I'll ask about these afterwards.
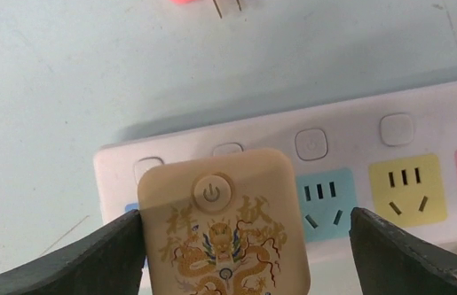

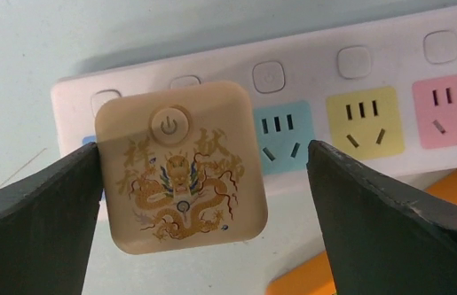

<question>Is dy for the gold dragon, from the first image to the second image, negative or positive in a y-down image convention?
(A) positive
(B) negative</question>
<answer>B</answer>
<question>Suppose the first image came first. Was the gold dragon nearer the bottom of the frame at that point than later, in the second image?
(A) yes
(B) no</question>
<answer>A</answer>
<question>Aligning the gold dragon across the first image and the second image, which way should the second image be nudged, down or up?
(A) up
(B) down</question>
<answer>B</answer>
